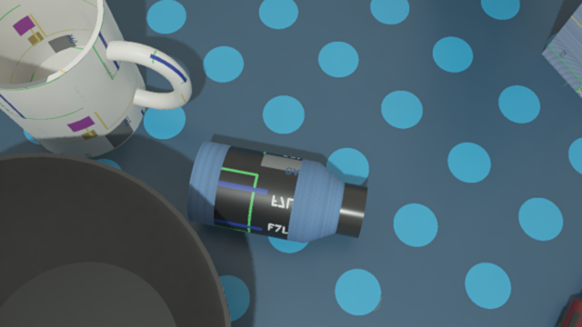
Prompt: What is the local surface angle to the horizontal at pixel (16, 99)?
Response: 90°.

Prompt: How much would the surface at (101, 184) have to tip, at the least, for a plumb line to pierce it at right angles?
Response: 78°.

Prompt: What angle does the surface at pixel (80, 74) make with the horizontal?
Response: 90°.

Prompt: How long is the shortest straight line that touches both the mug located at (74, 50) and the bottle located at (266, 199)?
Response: 2.5 cm.

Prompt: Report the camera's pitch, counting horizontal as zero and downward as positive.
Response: 71°.

